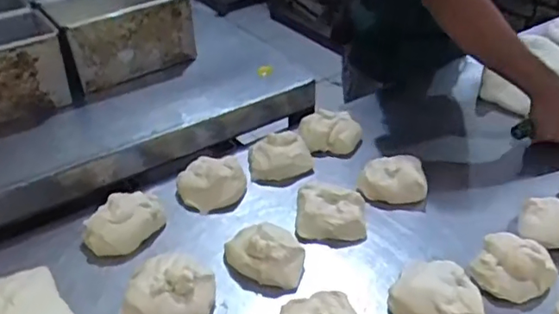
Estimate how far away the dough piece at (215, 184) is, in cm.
92.8
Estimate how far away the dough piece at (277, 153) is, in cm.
97.7
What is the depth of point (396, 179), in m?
0.91
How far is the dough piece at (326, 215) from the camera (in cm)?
86.8
